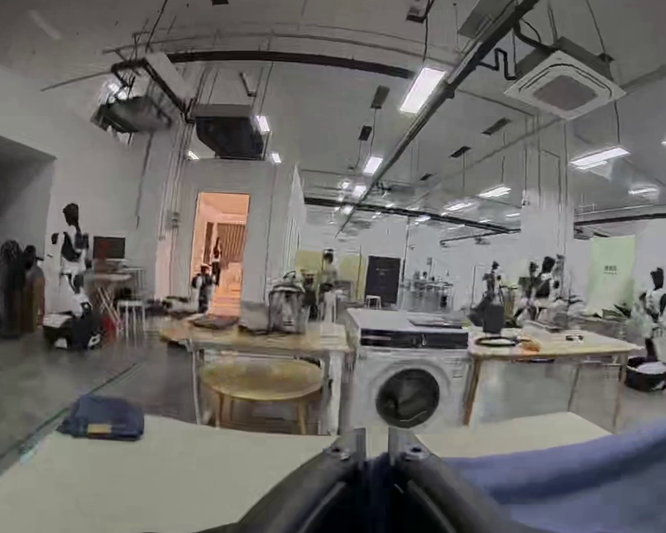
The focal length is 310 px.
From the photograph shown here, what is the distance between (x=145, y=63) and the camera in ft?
10.681

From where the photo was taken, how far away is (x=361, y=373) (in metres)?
1.470

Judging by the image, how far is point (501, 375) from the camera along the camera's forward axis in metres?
3.471

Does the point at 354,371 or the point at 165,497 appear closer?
the point at 165,497

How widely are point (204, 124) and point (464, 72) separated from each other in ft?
13.639

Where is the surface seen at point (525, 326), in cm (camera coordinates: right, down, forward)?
(158.0, 47.5, 223.0)

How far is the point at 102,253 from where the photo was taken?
14.050 ft

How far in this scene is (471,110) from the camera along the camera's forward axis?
6689mm

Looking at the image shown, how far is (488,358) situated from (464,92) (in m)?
6.619

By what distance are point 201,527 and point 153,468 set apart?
0.838ft

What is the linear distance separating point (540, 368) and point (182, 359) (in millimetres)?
4619

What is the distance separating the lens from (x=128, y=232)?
210.57 inches

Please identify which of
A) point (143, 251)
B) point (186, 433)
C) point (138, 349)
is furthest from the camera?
point (143, 251)

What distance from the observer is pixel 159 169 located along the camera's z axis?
544.4 centimetres

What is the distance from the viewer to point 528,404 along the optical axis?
2.522 meters

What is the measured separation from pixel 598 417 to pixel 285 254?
599.1cm

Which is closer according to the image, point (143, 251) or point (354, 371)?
point (354, 371)

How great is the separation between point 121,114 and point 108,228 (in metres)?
2.003

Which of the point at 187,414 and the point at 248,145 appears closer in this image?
the point at 187,414

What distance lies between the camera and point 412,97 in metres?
3.786

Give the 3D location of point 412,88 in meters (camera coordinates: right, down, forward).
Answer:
(0.946, -2.309, 3.565)

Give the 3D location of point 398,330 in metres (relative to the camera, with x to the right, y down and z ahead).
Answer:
(0.318, 0.313, 1.489)

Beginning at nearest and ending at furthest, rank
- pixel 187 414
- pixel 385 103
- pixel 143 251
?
1. pixel 187 414
2. pixel 143 251
3. pixel 385 103
